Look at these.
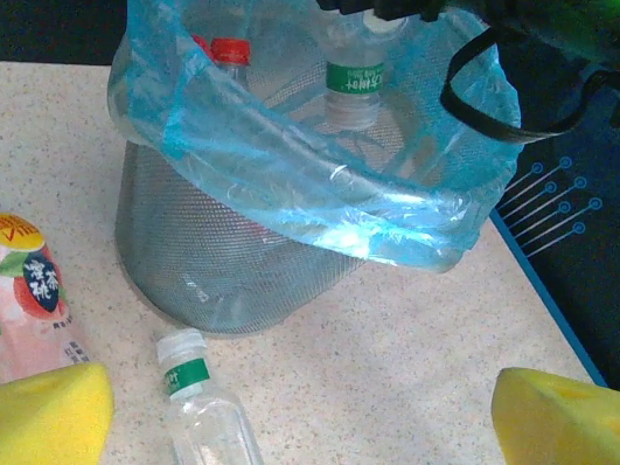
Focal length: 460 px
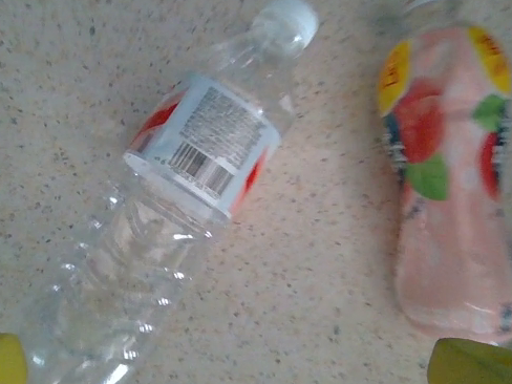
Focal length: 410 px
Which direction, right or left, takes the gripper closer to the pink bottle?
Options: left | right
right

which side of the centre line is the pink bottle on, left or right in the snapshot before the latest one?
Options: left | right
left

